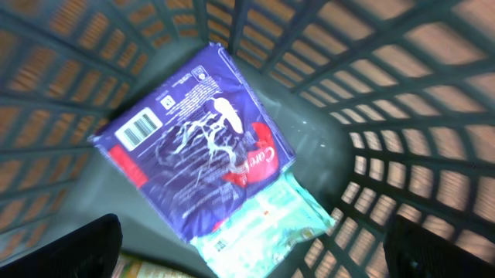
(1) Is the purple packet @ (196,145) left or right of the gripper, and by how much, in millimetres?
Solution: left: 39 millimetres
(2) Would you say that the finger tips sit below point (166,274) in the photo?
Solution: no
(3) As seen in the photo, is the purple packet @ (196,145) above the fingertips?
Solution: yes
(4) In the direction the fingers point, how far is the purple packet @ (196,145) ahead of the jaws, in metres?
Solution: 0.102 metres
